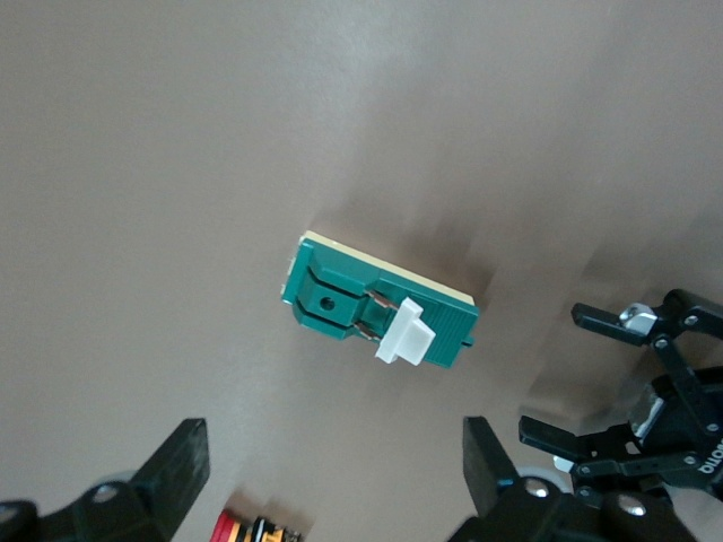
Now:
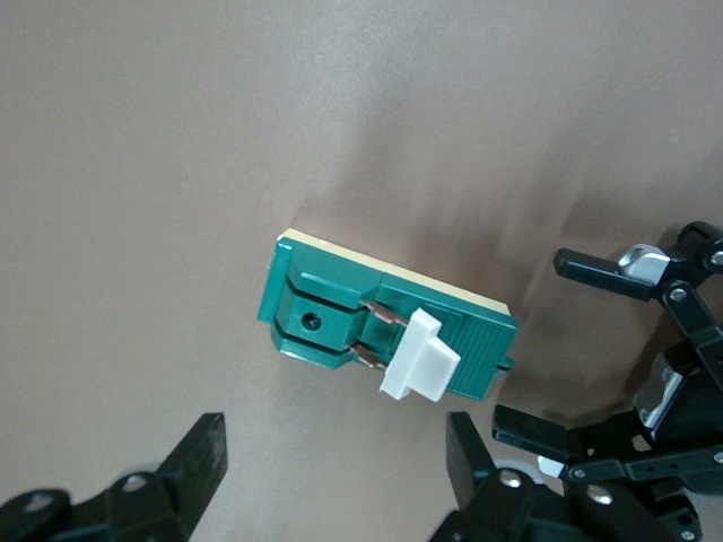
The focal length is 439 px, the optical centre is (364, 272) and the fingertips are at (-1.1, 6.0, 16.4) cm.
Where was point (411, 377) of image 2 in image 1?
[398, 347]
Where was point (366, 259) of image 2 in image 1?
[368, 257]
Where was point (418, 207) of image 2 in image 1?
[409, 219]
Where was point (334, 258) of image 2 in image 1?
[345, 256]
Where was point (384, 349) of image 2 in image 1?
[378, 326]
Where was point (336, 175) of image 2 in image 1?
[347, 192]
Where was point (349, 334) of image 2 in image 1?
[354, 314]
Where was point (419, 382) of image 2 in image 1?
[405, 351]
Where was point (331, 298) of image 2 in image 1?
[343, 287]
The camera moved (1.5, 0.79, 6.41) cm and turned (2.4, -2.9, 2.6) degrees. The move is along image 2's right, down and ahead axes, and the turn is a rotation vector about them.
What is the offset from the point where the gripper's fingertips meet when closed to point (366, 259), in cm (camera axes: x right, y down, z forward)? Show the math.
In image 1: (368, 257)
Lens distortion: small
Without the rotation = (368, 257) rotated by (-2.4, 2.9, -2.6) degrees = (390, 275)
Disparity in x = 390 - 366 = 24 px
Pixels from centre = 390 - 364 = 26 px
Depth = (focal length * move right - pixels from centre * move ahead) / disparity = (439 * 1.5 - 26 * 6.41) / 24 = (658.5 - 166.66) / 24 = 491.84 / 24 = 20.5 cm
Right of the camera = (x - centre x) * depth / focal length = (366 - 364) * 20.5 / 439 = 0.1 cm
Down from the camera = (y - centre y) * depth / focal length = (259 - 272) * 20.5 / 439 = -0.6 cm
From the fingertips = (right, down, depth) - fingertips = (0.1, -0.6, 20.5) - (-1.1, 6.0, 16.4) = (1.2, -6.6, 4.1) cm
Would the fingertips close on that exact spot? no
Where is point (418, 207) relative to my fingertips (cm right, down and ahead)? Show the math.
In image 1: (409, 219)
Lens distortion: small
Without the rotation = (409, 219) rotated by (-2.4, 2.9, -2.6) degrees = (429, 235)
Disparity in y = 235 - 207 = 28 px
Pixels from centre = 235 - 272 = -37 px
Depth = (focal length * move down - pixels from centre * move ahead) / disparity = (439 * 0.79 - (-37) * 6.41) / 28 = (346.81 - (-237.17)) / 28 = 583.98 / 28 = 20.9 cm
Right of the camera = (x - centre x) * depth / focal length = (418 - 364) * 20.9 / 439 = 2.6 cm
Down from the camera = (y - centre y) * depth / focal length = (207 - 272) * 20.9 / 439 = -3.1 cm
From the fingertips = (right, down, depth) - fingertips = (2.6, -3.1, 20.9) - (-1.1, 6.0, 16.4) = (3.7, -9.1, 4.5) cm
Would the fingertips close on that exact spot? no
